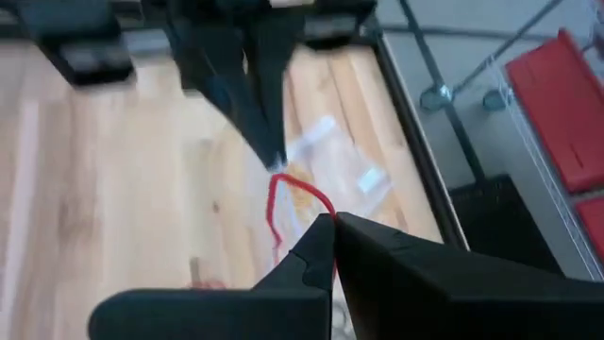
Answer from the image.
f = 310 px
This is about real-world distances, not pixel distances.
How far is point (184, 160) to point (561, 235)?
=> 125.2 centimeters
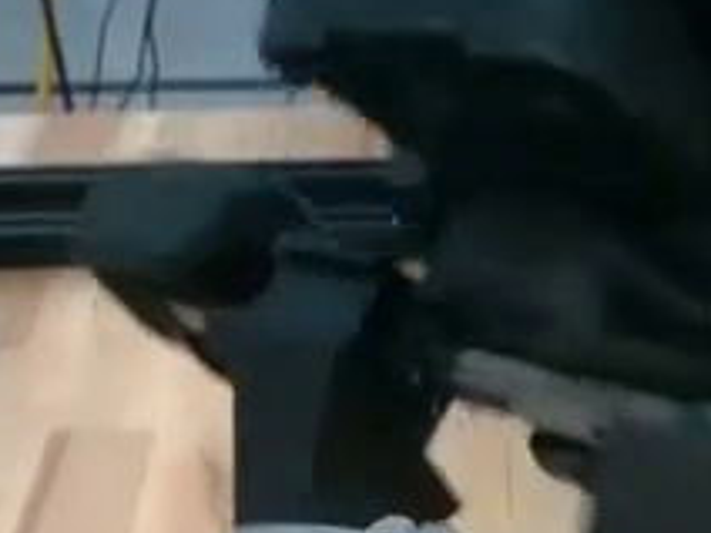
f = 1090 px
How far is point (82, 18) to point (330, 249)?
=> 298.9 centimeters
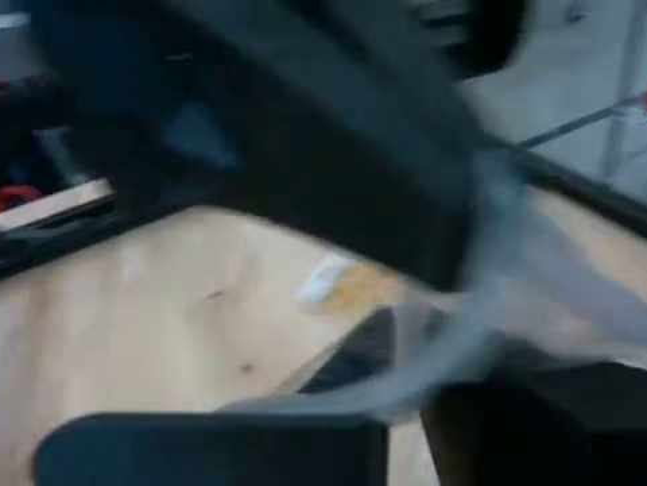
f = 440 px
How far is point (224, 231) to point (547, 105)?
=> 220.5 centimeters
